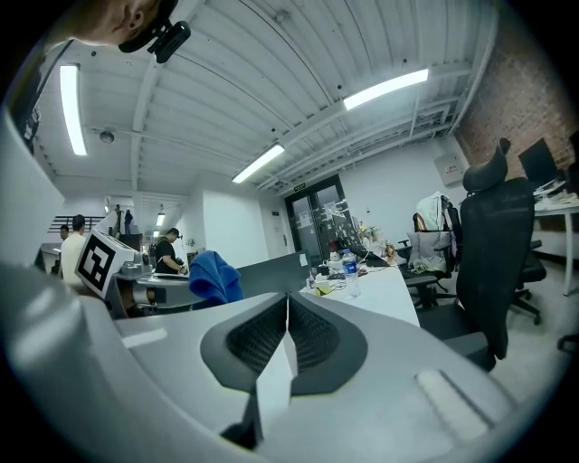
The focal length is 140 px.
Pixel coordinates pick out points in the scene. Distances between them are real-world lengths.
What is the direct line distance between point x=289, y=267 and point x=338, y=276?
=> 0.42 m
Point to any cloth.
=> x=215, y=278
